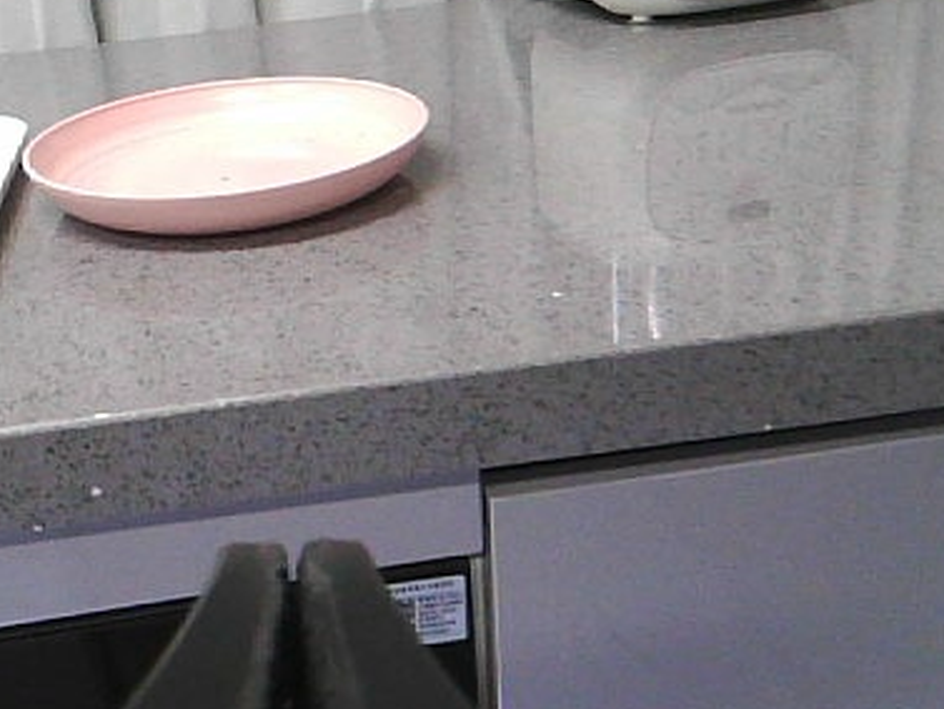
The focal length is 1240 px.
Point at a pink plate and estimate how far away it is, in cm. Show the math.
Pixel: (221, 156)
Edge pixels: (32, 177), (421, 134)
Span in pixels = sqrt((421 - 32)^2 + (177 - 134)^2) = 391 px
True span: about 19.0 cm
Depth = focal length * true span / span in pixels = 1240 * 19.0 / 391 = 60.3 cm
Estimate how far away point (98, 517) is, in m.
0.43
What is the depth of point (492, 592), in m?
0.47
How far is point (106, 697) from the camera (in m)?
0.48
